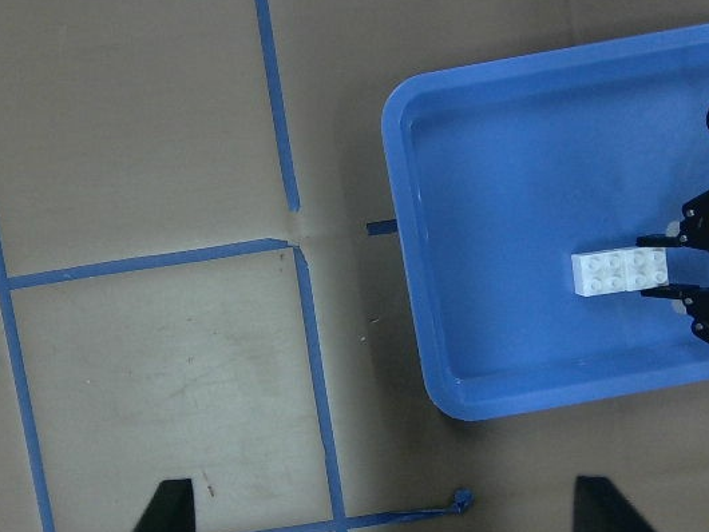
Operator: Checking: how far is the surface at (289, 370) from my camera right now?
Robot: ~50.7 cm
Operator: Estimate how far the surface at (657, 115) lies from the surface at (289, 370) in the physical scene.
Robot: ~35.9 cm
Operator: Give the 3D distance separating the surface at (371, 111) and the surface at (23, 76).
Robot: ~27.6 cm
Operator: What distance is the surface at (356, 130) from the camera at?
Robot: ~49.3 cm
